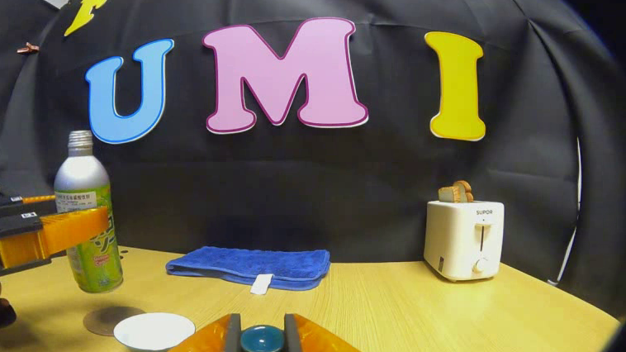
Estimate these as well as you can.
Depth of the folded blue cloth near (x=251, y=266) from the viewer?
[1] 51.0 centimetres
[2] 33.6 centimetres
[3] 22.2 centimetres
[1] 51.0 centimetres
Give an estimate of the distance between the white toaster near (x=465, y=238) and the white teacup near (x=154, y=335).
[1] 46.1 centimetres
[2] 75.1 centimetres
[1] 46.1 centimetres
Tell me whether the white toaster near (x=465, y=238) is closer to the camera than the wooden table near (x=432, y=335).
[1] No
[2] Yes
[1] No
What distance is point (x=265, y=345) from the camera at?
[1] 38.6 centimetres
[2] 24.4 centimetres
[3] 9.8 centimetres
[4] 15.5 centimetres
[3] 9.8 centimetres
